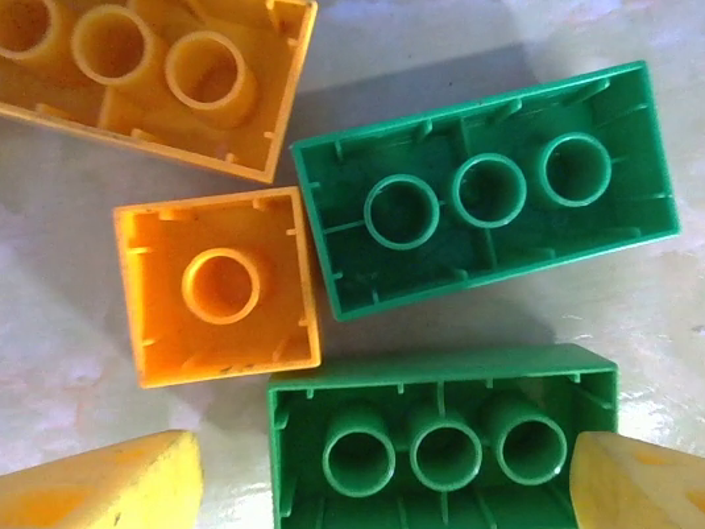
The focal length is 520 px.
- What is the distance between the camera and the green lego at 443,446?
A) 0.17 m
B) 0.10 m
C) 0.04 m
D) 0.06 m
- B
- What is the distance between the camera and the spot at 668,356?
A) 0.11 m
B) 0.22 m
- A
- What is the distance between the camera and the spot at 11,194?
A) 0.11 m
B) 0.04 m
C) 0.05 m
D) 0.08 m
- A
- What is the distance between the camera and the spot at 414,376?
A) 0.04 m
B) 0.09 m
- B
- What is the distance between the camera and the spot at 249,94?
A) 0.16 m
B) 0.09 m
- B
- What is the distance between the camera and the spot at 567,36?
A) 0.11 m
B) 0.49 m
C) 1.05 m
D) 0.23 m
- A
- When you look at this photo, can you tell me which of the two, the spot at 299,42 or the spot at 683,265, is positioned farther away from the camera that took it?
A) the spot at 683,265
B) the spot at 299,42
- A
